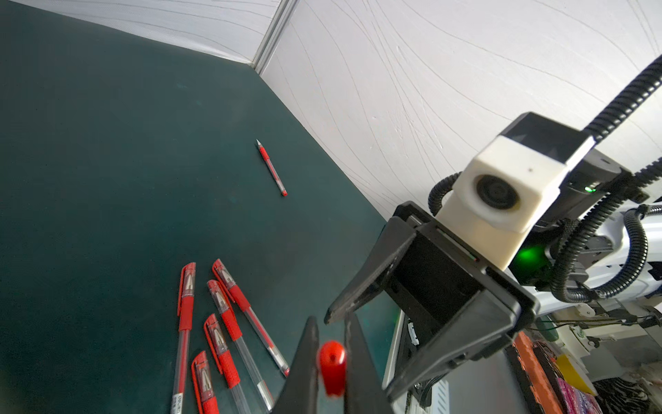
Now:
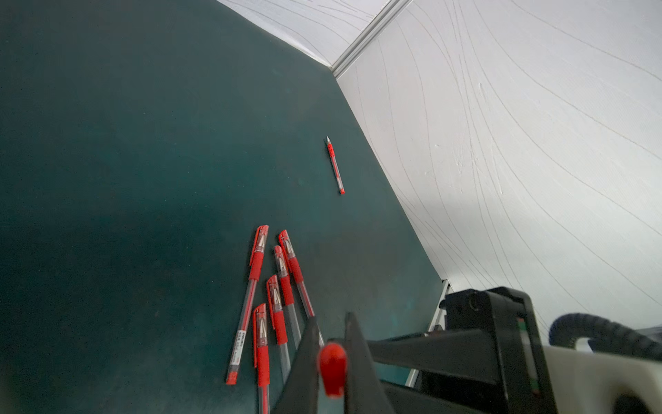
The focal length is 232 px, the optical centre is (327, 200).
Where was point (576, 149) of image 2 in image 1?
[495, 89]
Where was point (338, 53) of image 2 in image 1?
[254, 47]
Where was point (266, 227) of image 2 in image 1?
[192, 264]
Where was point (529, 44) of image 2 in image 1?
out of view
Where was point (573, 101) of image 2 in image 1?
[482, 43]
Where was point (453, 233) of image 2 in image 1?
[409, 198]
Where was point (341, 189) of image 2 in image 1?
[283, 191]
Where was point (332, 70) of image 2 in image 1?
[253, 67]
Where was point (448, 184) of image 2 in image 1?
[394, 152]
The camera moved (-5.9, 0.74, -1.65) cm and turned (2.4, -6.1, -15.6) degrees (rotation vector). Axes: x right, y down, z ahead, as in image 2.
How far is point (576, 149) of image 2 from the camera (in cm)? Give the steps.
In image 1: (495, 89)
Lens distortion: small, but non-square pixels can throw off triangulation
Estimated depth ≈ 48.4 cm
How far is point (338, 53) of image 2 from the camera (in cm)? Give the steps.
In image 1: (254, 47)
Lens distortion: small, but non-square pixels can throw off triangulation
Estimated depth ≈ 73.1 cm
